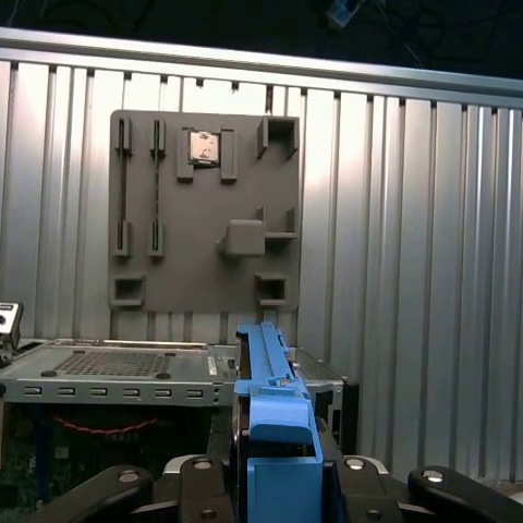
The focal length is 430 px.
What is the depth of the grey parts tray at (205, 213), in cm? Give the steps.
Real span ≈ 21.6 cm
Edge pixels: (204, 114), (204, 312)
Apparent span = 312 − 114 = 198 px
Depth = focal length × real span ÷ apparent span = 430 × 21.6 ÷ 198 = 46.9 cm
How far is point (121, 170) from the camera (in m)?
0.455
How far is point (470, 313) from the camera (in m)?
0.515
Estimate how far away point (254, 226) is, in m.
0.339
